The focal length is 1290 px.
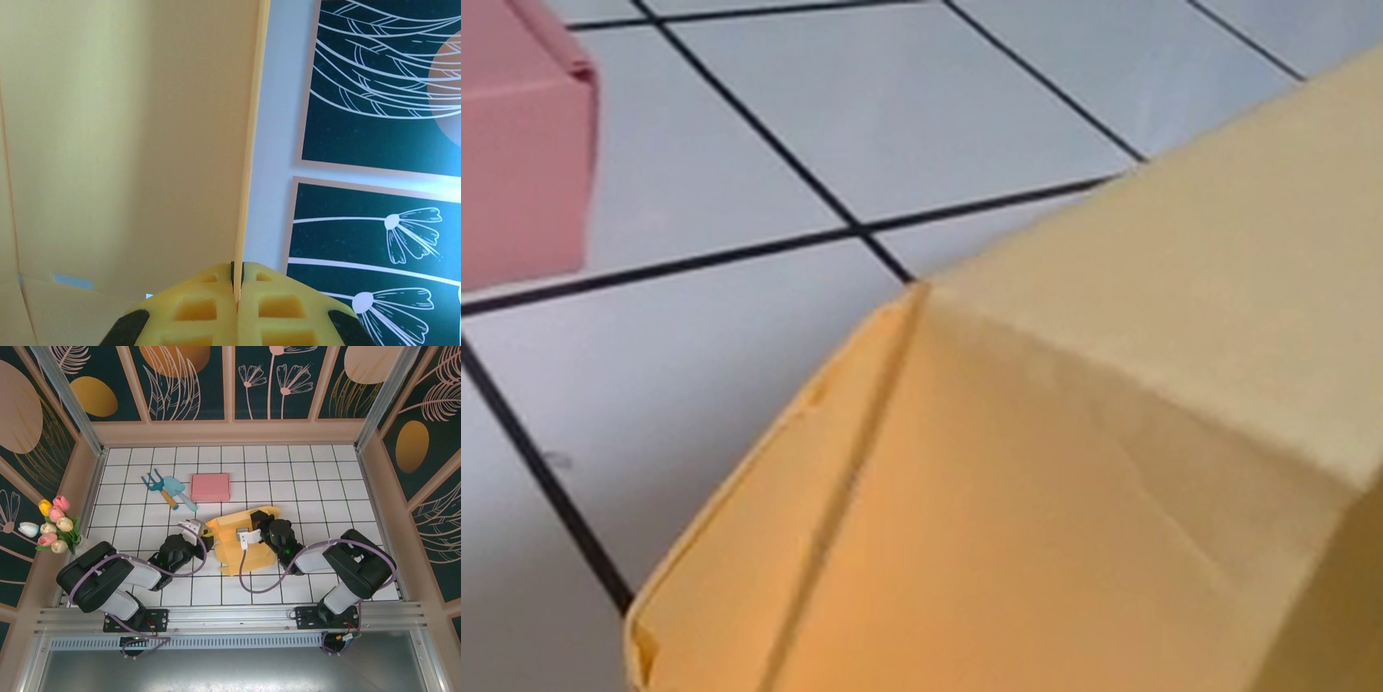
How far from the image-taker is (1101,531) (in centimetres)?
9.8

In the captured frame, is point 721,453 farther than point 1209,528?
Yes

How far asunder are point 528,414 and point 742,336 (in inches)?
1.94

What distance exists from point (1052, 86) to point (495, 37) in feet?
0.611

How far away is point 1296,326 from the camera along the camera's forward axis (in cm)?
10.6

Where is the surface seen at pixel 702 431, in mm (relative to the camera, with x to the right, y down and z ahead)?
(-41, 16, 236)

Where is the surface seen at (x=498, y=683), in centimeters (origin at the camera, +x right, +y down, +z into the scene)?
(-6.3, 5.0, 18.2)

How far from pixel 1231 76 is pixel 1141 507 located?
1.155ft

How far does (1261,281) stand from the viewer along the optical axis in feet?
0.368

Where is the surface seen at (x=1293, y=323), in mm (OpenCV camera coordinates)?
(30, -2, 107)

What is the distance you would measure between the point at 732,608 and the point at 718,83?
0.259 m

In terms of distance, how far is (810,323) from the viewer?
27.0 centimetres

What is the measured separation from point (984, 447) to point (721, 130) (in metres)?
0.233

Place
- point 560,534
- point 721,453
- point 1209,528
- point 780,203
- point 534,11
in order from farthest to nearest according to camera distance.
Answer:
point 780,203 → point 534,11 → point 721,453 → point 560,534 → point 1209,528

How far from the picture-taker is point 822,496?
10.5cm

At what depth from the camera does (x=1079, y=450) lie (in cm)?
9.8

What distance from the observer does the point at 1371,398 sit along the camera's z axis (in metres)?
0.098

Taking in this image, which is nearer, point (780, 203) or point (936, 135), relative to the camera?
point (780, 203)

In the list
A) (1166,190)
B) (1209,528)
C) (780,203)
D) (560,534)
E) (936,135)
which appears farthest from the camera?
(936,135)

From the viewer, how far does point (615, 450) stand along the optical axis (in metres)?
0.226

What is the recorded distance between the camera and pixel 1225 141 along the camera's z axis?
13.8 cm

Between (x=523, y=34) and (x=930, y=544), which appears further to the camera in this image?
(x=523, y=34)
